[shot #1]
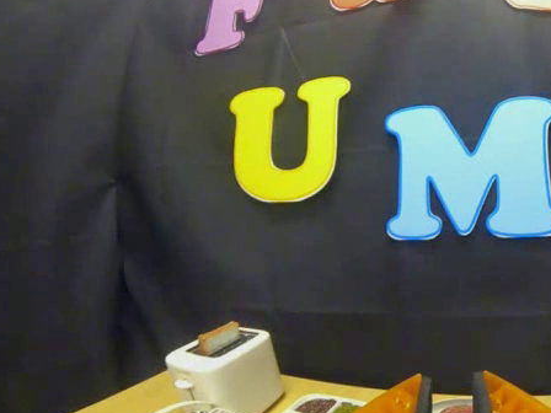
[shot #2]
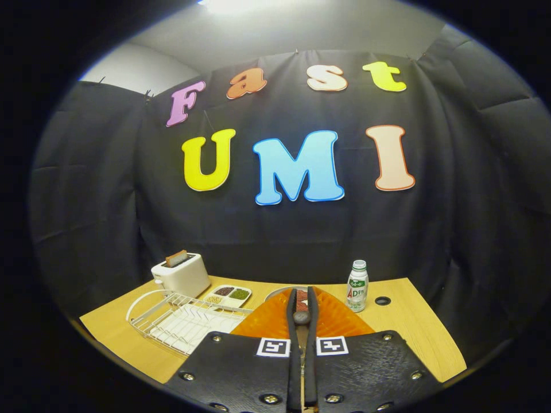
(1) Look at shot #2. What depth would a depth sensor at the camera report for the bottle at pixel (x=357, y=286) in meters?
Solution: 0.410
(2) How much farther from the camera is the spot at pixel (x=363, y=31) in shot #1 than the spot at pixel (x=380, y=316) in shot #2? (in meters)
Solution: 0.450
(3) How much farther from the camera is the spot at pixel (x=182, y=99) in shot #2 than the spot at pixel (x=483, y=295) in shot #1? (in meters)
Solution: 0.182
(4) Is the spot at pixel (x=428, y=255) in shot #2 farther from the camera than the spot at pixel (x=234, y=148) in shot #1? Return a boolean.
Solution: False
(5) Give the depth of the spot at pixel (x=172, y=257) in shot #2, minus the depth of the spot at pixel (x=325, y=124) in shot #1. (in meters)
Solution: -0.247
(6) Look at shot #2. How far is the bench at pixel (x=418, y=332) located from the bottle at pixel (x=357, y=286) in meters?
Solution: 0.241
